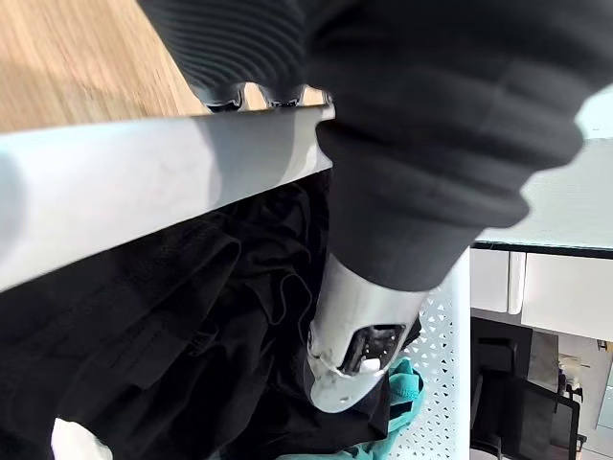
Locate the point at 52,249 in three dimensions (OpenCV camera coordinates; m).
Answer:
(-0.055, 0.002, 0.060)

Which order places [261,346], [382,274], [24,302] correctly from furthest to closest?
[261,346], [24,302], [382,274]

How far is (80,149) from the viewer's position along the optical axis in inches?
2.14

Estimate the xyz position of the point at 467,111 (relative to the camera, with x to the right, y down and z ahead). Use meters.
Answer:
(0.023, -0.019, 0.042)

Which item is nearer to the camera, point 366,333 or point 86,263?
point 366,333

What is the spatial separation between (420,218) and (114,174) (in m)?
0.07

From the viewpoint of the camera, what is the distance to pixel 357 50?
0.04 m

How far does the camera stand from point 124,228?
71 mm

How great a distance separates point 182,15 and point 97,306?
4.07 inches

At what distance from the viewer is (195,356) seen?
150mm

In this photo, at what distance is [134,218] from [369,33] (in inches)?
2.56

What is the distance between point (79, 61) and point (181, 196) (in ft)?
0.40

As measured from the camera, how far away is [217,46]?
6.6 centimetres

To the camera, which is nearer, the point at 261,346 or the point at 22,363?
the point at 22,363

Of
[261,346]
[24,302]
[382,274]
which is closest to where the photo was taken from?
[382,274]

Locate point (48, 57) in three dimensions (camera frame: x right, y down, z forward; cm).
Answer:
(-12.1, -8.3, 13.0)

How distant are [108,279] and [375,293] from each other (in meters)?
0.11

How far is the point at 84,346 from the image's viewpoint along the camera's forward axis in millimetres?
101

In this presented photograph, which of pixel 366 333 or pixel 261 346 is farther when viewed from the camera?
pixel 261 346

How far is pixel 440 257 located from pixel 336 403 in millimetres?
75

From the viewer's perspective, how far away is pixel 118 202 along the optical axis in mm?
66

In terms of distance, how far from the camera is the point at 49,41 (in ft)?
0.42

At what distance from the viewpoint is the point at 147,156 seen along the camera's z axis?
6.7 cm
